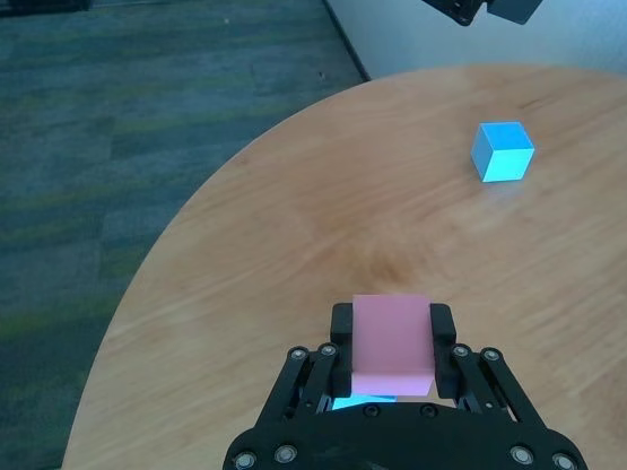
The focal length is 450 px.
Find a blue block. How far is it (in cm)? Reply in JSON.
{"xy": [503, 148], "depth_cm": 30.1}
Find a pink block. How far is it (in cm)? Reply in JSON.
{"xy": [392, 350], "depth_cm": 15.5}
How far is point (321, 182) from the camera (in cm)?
31.5
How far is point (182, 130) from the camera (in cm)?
147.8
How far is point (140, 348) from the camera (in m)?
0.229
